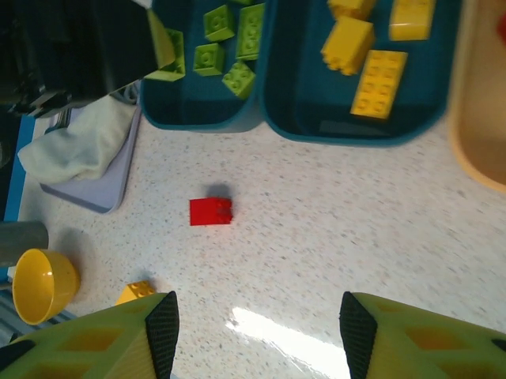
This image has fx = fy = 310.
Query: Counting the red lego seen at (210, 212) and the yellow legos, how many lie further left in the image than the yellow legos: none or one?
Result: one
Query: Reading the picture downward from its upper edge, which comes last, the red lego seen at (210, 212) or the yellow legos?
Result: the red lego
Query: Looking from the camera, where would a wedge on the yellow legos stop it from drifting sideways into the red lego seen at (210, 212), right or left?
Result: left
